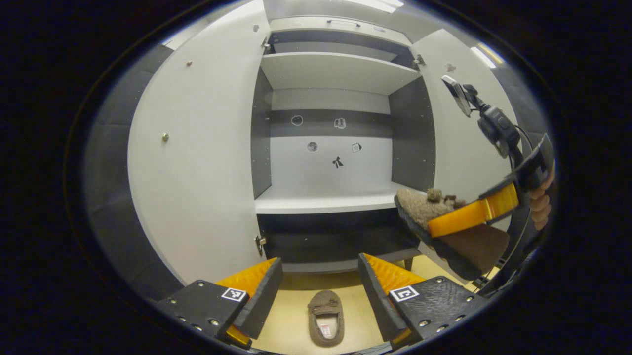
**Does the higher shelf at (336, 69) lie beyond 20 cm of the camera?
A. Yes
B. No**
A

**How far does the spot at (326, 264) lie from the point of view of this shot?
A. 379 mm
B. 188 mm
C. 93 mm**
A

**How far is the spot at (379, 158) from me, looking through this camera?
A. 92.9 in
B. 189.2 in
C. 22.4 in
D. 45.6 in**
C

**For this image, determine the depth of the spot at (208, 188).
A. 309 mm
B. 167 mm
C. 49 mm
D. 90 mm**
B

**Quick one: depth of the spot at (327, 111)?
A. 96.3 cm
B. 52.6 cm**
B

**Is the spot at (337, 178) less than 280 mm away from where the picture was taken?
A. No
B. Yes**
A

